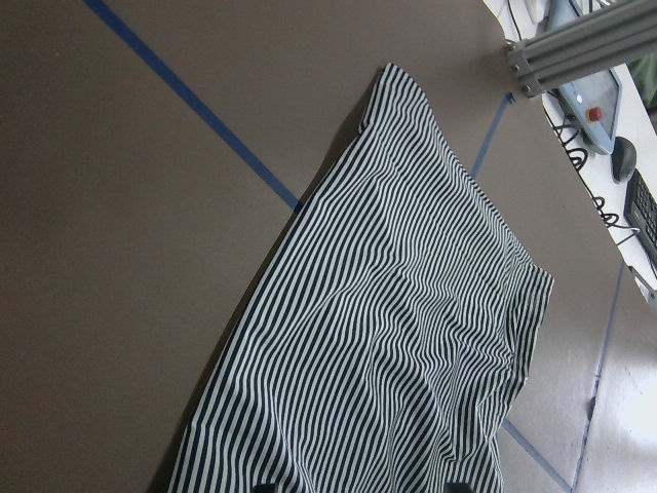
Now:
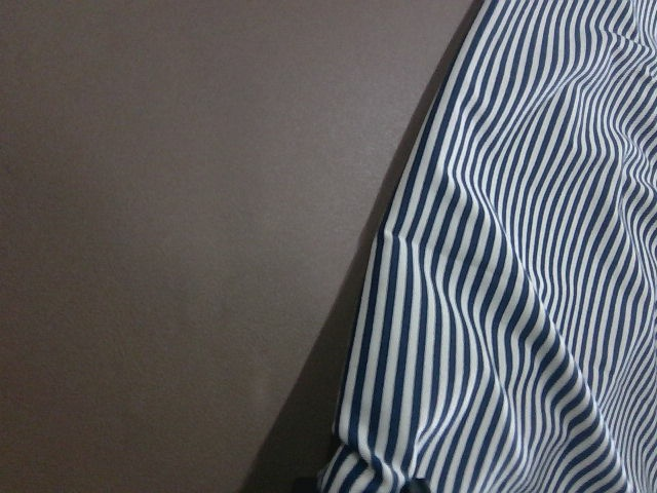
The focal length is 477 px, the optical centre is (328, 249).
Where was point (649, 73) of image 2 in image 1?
[400, 272]
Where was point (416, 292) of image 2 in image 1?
[207, 461]
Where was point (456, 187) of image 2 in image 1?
[240, 390]
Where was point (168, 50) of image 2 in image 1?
[53, 339]
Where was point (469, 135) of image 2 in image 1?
[255, 348]
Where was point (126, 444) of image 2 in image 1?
out of view
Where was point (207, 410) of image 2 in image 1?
out of view
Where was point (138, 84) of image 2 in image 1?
[33, 364]
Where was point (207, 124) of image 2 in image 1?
[76, 378]
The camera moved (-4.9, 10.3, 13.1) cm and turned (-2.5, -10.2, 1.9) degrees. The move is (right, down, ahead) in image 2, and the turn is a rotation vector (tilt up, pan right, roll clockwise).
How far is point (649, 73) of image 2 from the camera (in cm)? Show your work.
Match in image 1: (400, 272)
Lens distortion: small
Corrected for the turn = (400, 272) rotated by (2.5, 10.2, -1.9) degrees = (491, 248)
Shift in y = 248 - 73 = 175 px
Pixels from centre = 248 - 249 = -1 px
Depth = (focal length · move down - pixels from centre · move ahead) / shift = (477 · 10.3 - (-1) · 13.1) / 175 = (4913.1 - (-13.1)) / 175 = 4926.2 / 175 = 28.1 cm
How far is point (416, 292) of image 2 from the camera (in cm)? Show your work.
Match in image 1: (207, 461)
Lens distortion: small
Corrected for the turn = (207, 461) rotated by (2.5, 10.2, -1.9) degrees = (302, 434)
Shift in y = 434 - 292 = 142 px
Pixels from centre = 434 - 249 = 185 px
Depth = (focal length · move down - pixels from centre · move ahead) / shift = (477 · 10.3 - 185 · 13.1) / 142 = (4913.1 - 2423.5) / 142 = 2489.6 / 142 = 17.5 cm
